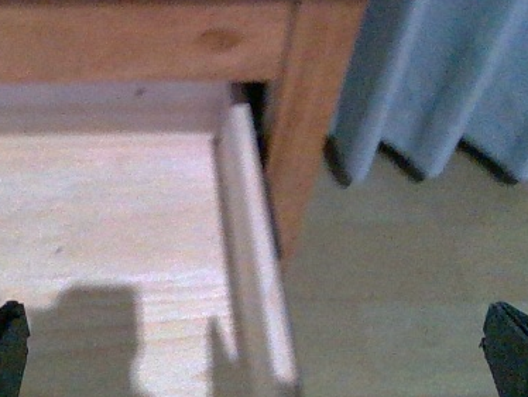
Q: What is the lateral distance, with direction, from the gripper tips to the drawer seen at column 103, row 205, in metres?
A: 0.08 left
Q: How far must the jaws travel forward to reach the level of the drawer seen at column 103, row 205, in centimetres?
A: 25
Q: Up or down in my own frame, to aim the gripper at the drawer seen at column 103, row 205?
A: down
